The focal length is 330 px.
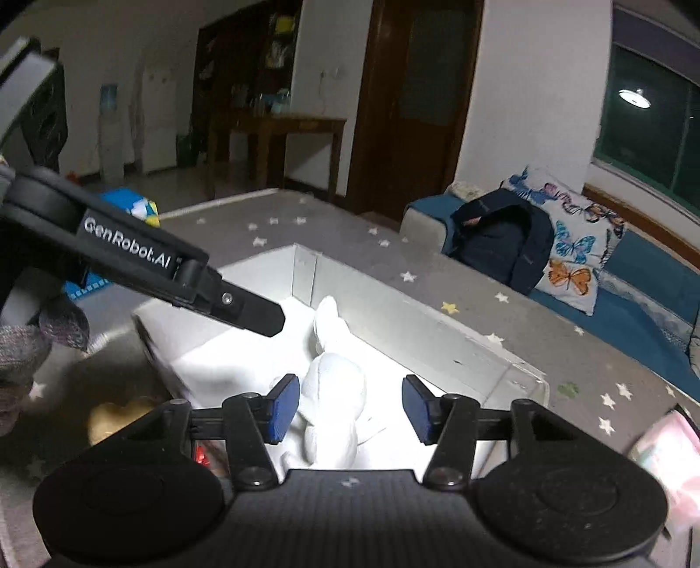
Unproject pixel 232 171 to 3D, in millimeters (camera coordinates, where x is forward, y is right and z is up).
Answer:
(3435, -1371, 1540)

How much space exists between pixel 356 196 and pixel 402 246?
6.863ft

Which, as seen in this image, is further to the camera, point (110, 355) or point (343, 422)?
point (110, 355)

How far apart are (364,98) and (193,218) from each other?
2.037 meters

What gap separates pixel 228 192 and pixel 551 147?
2.666 m

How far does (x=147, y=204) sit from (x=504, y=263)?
1.151m

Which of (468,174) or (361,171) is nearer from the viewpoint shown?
(468,174)

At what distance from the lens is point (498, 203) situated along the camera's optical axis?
40.57 inches

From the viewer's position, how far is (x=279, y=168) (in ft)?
9.505

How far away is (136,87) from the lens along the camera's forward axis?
107.57 inches

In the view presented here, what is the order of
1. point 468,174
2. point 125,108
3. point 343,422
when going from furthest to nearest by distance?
point 125,108, point 468,174, point 343,422

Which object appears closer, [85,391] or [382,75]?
[85,391]

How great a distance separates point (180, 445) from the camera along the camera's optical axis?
2.44 inches

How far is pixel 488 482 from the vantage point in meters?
0.051

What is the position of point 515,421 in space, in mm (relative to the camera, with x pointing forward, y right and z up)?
(73, 43, -31)

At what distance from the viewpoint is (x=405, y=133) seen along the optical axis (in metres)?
2.200

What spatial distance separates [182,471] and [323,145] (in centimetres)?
275.0

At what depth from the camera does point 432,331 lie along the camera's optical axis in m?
0.287

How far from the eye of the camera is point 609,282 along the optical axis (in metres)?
1.266

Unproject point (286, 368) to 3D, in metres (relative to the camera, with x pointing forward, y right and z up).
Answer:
(0.291, -0.058, -0.060)

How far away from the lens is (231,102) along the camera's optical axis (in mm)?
3405

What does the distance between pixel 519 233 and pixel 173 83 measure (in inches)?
167.97

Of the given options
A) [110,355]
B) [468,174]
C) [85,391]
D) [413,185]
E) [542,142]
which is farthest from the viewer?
[413,185]
